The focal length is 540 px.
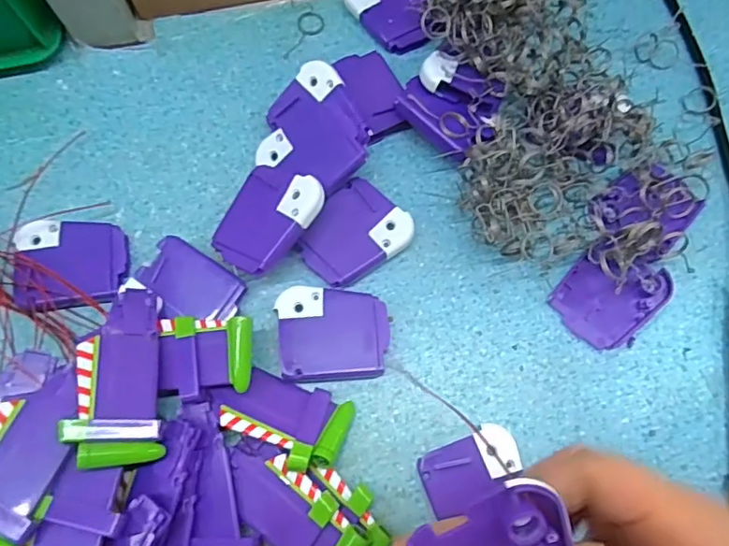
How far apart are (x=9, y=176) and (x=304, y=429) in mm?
242

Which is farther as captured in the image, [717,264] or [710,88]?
[710,88]

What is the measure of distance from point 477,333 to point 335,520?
12.6 centimetres

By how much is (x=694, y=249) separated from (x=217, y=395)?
291 millimetres

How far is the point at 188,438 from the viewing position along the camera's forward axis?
27.0 cm

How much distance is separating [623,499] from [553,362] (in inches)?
4.89

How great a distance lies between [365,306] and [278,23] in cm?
21.0

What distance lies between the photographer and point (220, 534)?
0.870 ft

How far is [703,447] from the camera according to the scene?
0.955 feet

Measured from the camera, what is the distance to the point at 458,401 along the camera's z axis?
0.299m

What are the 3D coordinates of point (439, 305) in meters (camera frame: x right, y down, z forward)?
(0.044, 0.019, 0.316)

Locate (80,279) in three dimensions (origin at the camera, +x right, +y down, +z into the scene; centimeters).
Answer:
(-15.9, 0.3, 30.4)

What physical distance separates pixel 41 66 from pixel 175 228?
150 millimetres

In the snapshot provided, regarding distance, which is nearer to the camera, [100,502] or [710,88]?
[100,502]

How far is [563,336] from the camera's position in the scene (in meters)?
0.311

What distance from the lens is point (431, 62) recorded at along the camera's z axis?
13.01 inches

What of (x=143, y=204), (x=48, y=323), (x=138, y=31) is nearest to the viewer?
(x=48, y=323)

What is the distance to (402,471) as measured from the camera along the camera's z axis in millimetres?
289

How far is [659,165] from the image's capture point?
340 mm

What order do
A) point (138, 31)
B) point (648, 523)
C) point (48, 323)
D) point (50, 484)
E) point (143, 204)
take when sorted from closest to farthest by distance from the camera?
1. point (648, 523)
2. point (50, 484)
3. point (48, 323)
4. point (143, 204)
5. point (138, 31)

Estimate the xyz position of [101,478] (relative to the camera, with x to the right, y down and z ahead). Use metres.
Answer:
(-0.124, 0.097, 0.256)

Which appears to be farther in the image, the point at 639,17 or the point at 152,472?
the point at 639,17

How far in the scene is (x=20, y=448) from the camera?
248 millimetres
